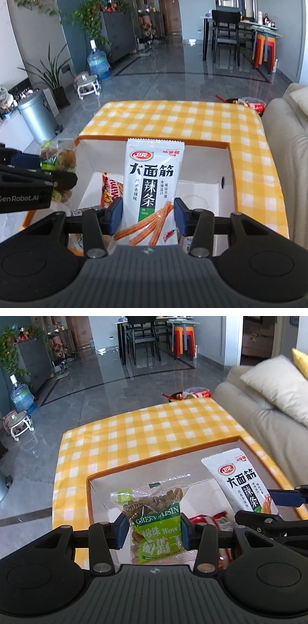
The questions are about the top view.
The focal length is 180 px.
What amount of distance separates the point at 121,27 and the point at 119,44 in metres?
0.355

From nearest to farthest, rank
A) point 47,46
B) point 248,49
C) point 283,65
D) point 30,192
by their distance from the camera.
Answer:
point 30,192
point 47,46
point 283,65
point 248,49

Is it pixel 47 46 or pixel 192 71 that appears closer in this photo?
pixel 47 46

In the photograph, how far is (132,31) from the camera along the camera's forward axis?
2860 mm

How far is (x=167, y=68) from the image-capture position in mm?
2202

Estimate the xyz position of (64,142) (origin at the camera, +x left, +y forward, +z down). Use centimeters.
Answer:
(9.8, 17.9, -1.3)

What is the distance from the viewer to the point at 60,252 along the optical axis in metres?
0.051

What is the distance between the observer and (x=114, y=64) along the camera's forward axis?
2653mm

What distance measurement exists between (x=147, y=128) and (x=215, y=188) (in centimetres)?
26.6

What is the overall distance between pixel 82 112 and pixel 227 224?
5.502 ft

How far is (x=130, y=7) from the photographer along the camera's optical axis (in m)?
2.670

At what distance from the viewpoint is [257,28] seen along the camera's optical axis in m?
1.631

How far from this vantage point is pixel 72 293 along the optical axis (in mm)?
33

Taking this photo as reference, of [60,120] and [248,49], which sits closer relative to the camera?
[60,120]

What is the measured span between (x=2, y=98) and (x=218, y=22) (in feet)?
9.079

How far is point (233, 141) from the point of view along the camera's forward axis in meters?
0.436

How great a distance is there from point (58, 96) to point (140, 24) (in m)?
3.670

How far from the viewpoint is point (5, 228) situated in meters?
0.700

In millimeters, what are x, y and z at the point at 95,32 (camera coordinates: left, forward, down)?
(805, 1992, -1728)

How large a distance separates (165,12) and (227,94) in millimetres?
4558

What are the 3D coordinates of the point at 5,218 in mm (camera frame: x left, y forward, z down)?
(909, 749, 387)

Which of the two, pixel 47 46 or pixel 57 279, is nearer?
pixel 57 279

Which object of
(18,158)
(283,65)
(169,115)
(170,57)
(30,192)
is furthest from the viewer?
(170,57)
